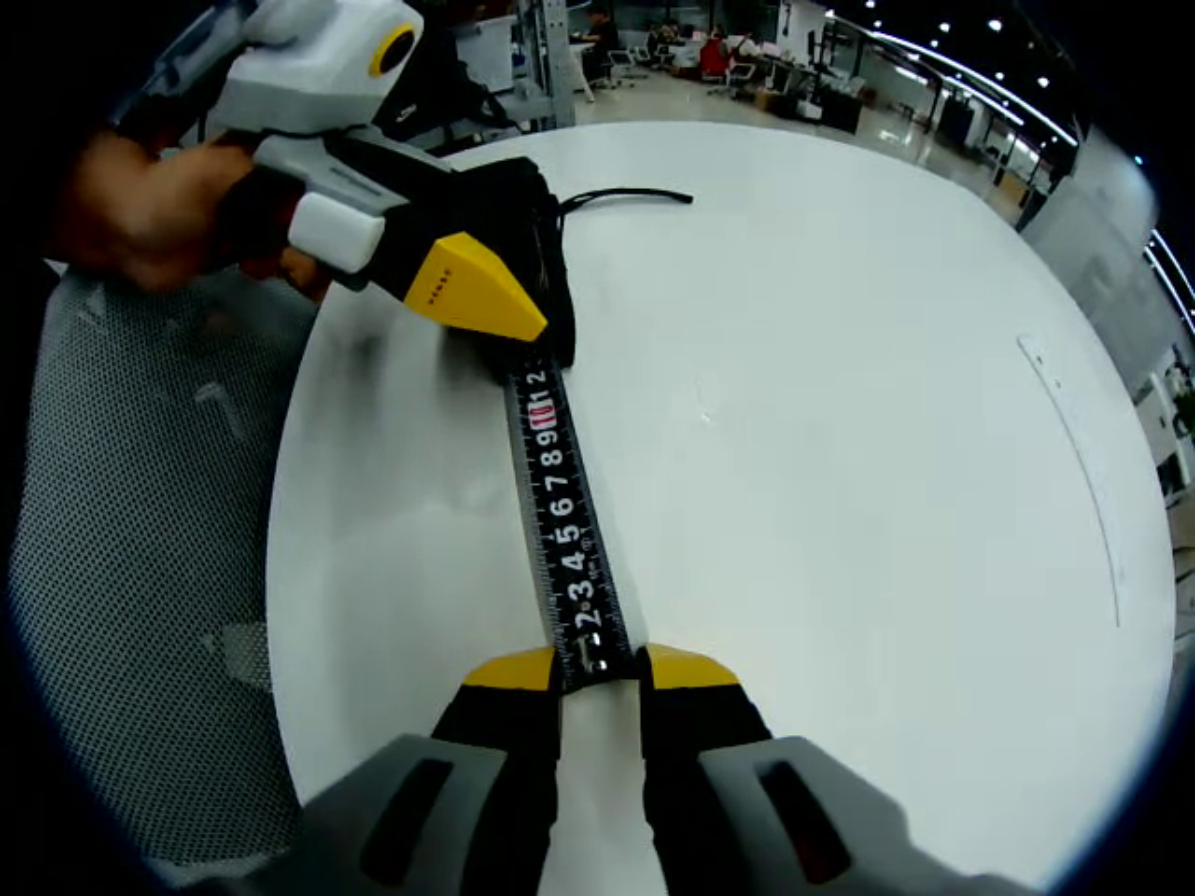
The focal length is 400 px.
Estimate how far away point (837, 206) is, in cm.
27.2
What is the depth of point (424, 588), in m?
0.138
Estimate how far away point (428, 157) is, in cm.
14.5
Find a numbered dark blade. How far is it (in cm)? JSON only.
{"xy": [574, 583], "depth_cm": 12.0}
